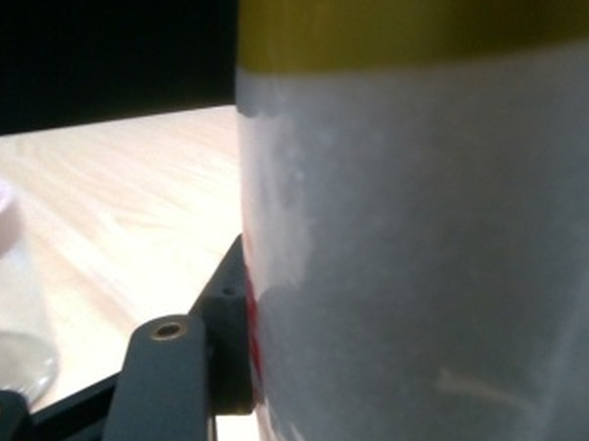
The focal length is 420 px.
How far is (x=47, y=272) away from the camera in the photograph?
29.3cm

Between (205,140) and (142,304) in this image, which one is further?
(205,140)

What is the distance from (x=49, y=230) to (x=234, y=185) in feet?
0.53

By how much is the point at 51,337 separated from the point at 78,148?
1.109ft

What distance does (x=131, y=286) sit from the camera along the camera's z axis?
0.925ft

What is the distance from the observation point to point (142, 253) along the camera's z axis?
31.8 cm

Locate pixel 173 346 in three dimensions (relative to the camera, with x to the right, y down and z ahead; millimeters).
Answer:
(-18, 19, 66)

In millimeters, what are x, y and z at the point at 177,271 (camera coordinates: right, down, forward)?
(-79, 35, 299)

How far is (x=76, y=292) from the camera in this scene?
0.28 meters

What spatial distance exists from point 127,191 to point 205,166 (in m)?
0.09

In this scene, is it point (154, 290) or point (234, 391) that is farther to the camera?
point (154, 290)

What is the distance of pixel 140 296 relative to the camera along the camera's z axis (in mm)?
274

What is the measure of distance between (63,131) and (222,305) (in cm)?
56.5

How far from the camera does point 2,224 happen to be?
172 millimetres

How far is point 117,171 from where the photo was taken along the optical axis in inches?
17.62

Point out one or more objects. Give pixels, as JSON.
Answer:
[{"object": "pouch", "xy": [450, 255]}]

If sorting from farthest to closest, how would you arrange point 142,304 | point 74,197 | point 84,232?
point 74,197, point 84,232, point 142,304

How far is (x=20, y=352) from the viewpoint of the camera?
0.19 meters
